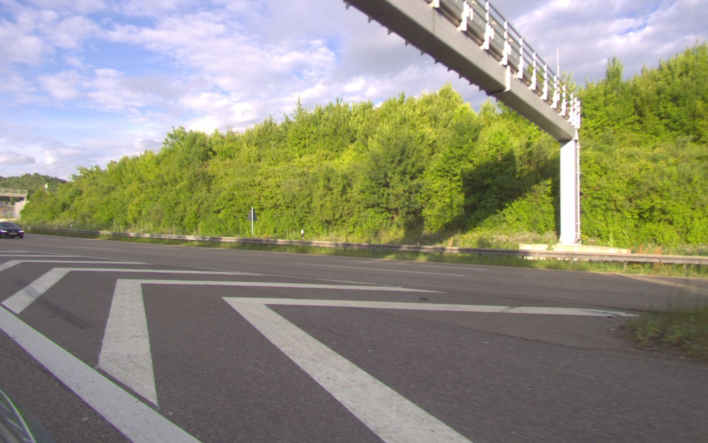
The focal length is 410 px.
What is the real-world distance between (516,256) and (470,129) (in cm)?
1195

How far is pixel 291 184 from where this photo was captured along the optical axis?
34658mm

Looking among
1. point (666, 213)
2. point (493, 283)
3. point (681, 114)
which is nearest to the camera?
point (493, 283)

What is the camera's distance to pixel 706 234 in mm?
20153

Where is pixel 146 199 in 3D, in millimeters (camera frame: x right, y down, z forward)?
(-24502, -2529, 47346)

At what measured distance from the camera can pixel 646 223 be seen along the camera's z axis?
71.7ft

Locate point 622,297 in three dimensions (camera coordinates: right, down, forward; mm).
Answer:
(5217, 1440, 8126)

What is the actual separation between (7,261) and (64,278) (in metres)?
7.08

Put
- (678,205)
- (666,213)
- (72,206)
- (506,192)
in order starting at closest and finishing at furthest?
(678,205), (666,213), (506,192), (72,206)

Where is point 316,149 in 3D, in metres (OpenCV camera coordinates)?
(-4.15, -7.55, 43.78)

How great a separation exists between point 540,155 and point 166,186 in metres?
40.9

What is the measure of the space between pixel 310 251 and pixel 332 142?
2027 centimetres

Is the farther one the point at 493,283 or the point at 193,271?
the point at 193,271

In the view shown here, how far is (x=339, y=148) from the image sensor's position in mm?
43043

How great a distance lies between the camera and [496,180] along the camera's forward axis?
2553cm

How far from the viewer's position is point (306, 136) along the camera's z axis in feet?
146

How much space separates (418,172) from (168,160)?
44.2m

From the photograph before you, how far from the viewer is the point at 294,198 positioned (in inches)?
1309

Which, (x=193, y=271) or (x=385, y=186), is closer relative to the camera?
(x=193, y=271)

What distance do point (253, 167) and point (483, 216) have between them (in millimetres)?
23571

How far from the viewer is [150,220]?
43066 mm

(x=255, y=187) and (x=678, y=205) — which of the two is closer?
(x=678, y=205)

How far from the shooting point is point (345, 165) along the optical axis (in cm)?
3983
